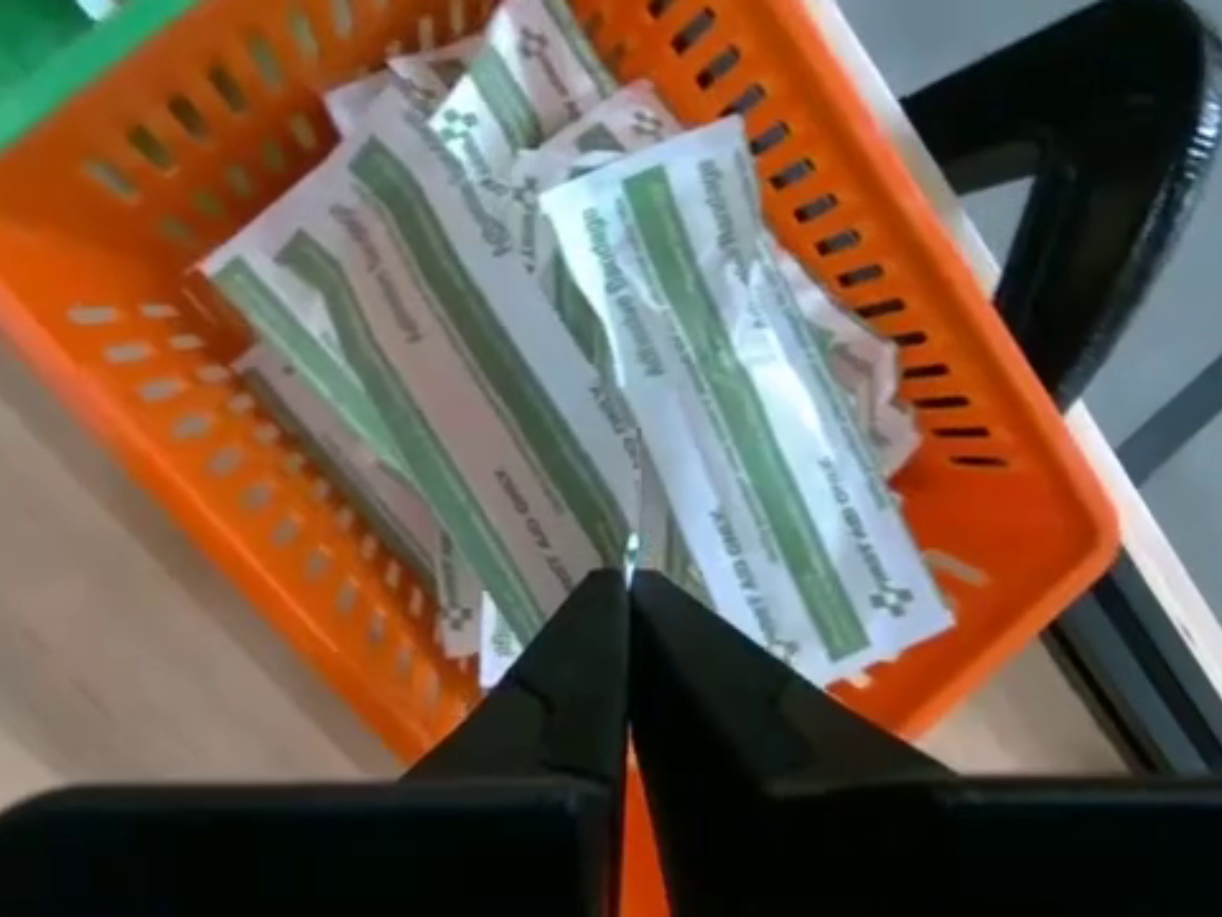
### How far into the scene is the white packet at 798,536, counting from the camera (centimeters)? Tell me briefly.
The z-distance from the camera to the white packet at 798,536 is 13.6 cm.

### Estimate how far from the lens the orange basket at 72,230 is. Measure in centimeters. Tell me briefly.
The camera is separated from the orange basket at 72,230 by 11.8 cm.

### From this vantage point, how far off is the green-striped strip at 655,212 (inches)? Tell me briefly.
The green-striped strip at 655,212 lies at roughly 5.1 in from the camera.

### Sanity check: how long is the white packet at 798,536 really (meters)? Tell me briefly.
Measured end to end, the white packet at 798,536 is approximately 0.092 m.

